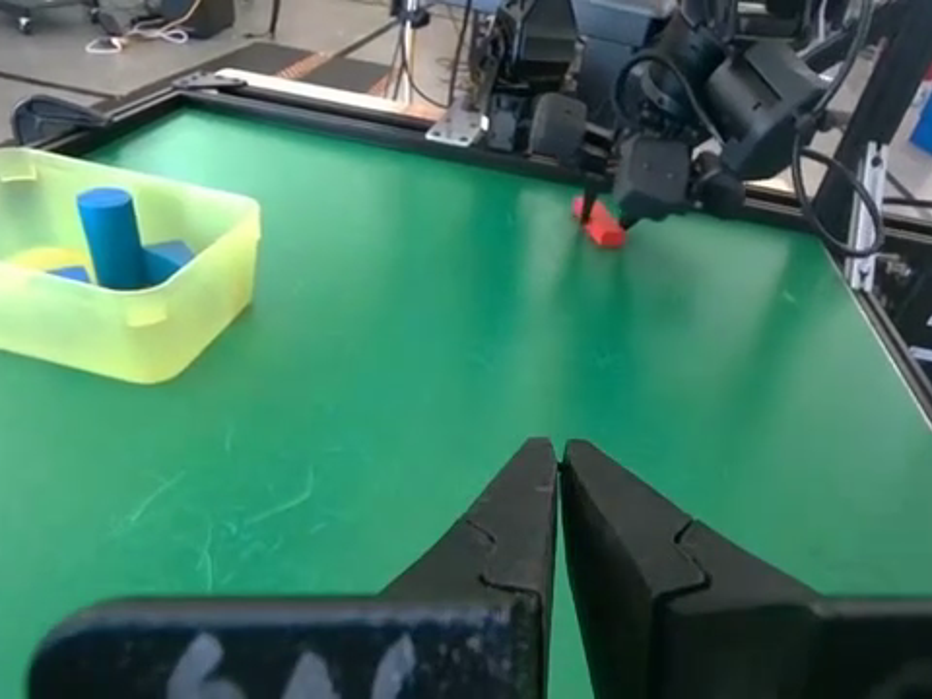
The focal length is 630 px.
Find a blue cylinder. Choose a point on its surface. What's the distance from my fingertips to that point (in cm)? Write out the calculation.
Where the fingertips would meet: at (561, 465), depth ≈ 11.0 cm
Blue cylinder: at (105, 204), depth ≈ 37.6 cm
Forward = object depth − fingertip depth = 37.6 − 11.0 = 26.6 cm
Right of the fingertips ≈ -25.0 cm
Down from the fingertips ≈ -11.0 cm
Total distance = √(forward² + right² + down²) = √(26.6² + (-25.0)² + (-11.0)²) = 38.1 cm
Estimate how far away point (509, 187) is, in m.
0.656
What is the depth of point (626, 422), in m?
0.390
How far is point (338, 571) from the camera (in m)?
0.280
